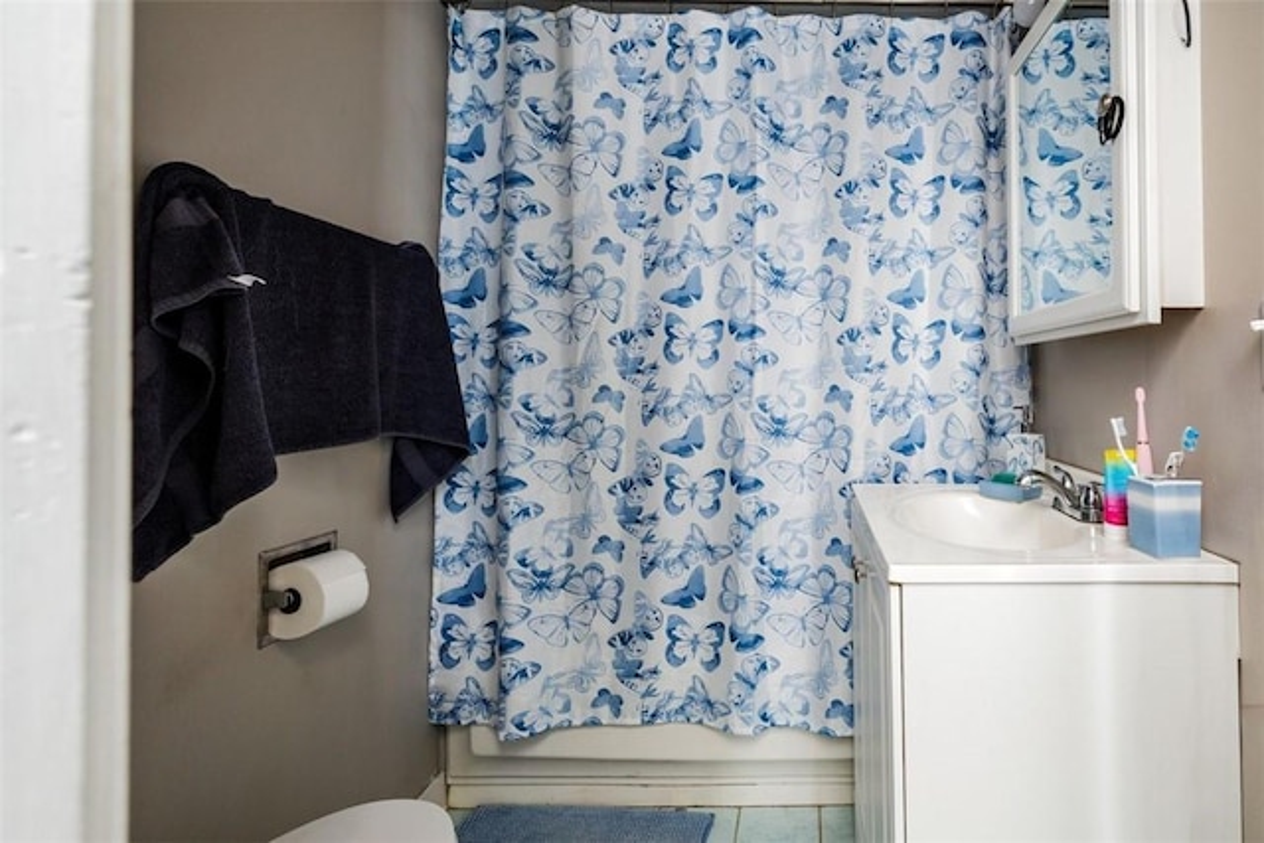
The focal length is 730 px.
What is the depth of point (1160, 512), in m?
1.06
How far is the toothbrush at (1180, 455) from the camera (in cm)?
112.5
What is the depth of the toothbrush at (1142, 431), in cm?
118.5
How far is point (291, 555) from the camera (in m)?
1.29
